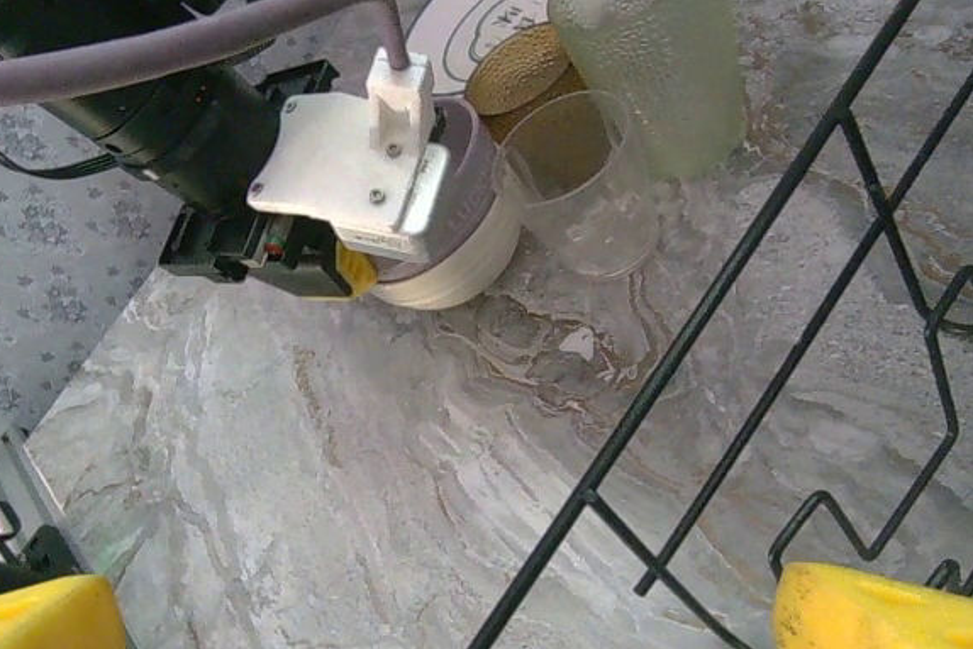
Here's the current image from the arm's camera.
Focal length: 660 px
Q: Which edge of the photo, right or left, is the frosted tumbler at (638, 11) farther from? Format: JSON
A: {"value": "left"}
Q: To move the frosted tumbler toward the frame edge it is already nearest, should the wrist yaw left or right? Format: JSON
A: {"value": "left"}
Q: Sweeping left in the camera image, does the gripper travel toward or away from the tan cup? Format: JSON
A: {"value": "away from"}
